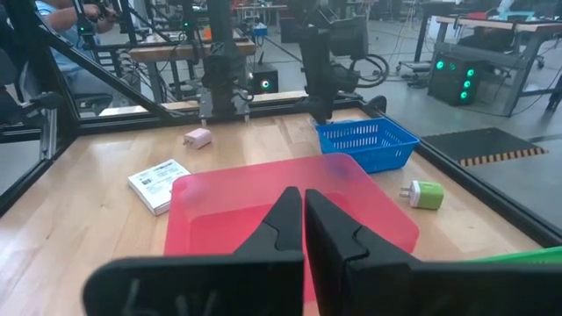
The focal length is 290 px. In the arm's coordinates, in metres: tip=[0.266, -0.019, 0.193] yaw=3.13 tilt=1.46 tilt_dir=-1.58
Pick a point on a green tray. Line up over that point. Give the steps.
Green tray: pixel (545, 255)
Spot straight below the gripper: below the picture
Offset right in the picture: about 0.248 m
Offset up in the picture: about 0.118 m
Picture right, in the arm's axes = (cos(yaw), sin(yaw)) = (cos(3.13), sin(3.13)) = (-1.000, 0.012)
Picture up, in the arm's axes = (-sin(yaw), cos(yaw)) = (-0.012, -1.000)
Move = offset right * picture right + offset up * picture up = 0.248 * (-1.000, 0.012) + 0.118 * (-0.012, -1.000) = (-0.249, -0.115) m
Goal = tip + move = (0.266, -0.019) + (-0.249, -0.115) = (0.017, -0.134) m
Length of the move = sqrt((-0.249)^2 + (-0.115)^2) = 0.274 m
Lined up before the move (within 0.02 m)? 0.274 >= 0.02, so no
